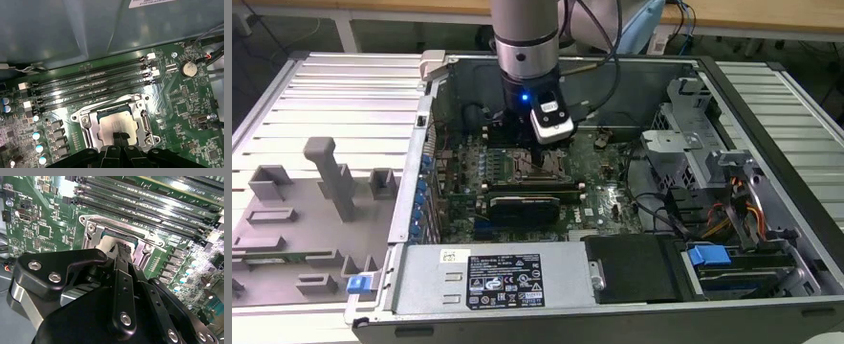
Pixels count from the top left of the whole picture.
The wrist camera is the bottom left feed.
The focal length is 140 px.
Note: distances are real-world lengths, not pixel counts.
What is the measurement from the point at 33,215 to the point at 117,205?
96 millimetres

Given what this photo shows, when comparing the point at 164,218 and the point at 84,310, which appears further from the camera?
the point at 164,218

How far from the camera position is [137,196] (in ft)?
0.453

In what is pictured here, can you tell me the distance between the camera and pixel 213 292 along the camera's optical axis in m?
0.178

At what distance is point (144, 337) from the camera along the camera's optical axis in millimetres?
66

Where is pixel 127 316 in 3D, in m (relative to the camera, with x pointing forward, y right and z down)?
(0.064, 0.008, 0.027)

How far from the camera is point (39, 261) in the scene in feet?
0.240

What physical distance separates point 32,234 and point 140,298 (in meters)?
0.158

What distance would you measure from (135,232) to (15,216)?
0.479ft

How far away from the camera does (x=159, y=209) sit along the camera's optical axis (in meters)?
0.142

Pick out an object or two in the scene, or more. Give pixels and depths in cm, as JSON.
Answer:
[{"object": "cover", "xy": [115, 223], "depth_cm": 15.4}]

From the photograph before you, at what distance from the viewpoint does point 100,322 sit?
6.4 centimetres

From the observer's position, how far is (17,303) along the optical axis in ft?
0.243

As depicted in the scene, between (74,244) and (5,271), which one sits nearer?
(74,244)

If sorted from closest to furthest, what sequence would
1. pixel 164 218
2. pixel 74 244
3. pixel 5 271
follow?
pixel 164 218 < pixel 74 244 < pixel 5 271

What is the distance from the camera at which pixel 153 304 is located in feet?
0.264

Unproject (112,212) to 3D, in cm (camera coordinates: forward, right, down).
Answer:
(14.9, 0.1, -5.0)

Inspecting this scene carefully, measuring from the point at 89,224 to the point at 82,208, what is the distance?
0.72 inches
